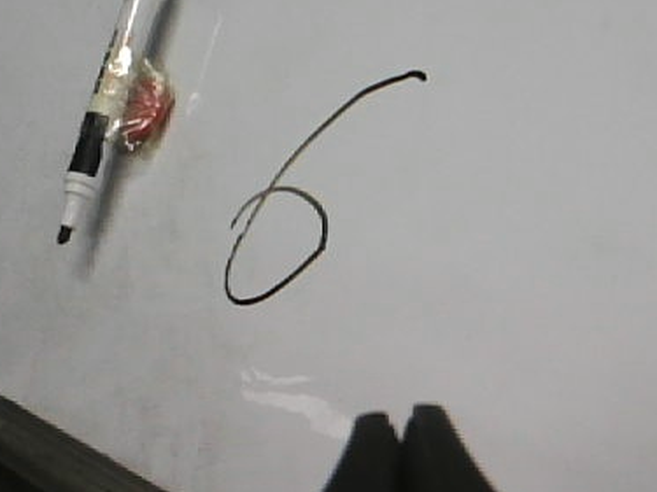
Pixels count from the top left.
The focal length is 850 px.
### Please tell me the depth of the spot at pixel [65, 209] as seen from the camera. Use cm. A rough figure will do.
39 cm.

### Along the viewing direction, how far away is the spot at pixel [354, 189] (cm)? A rough figure will do.
33 cm.

### How far off is the spot at pixel [354, 189] from the spot at pixel [63, 436] (cm)? A rough figure will do.
16 cm.

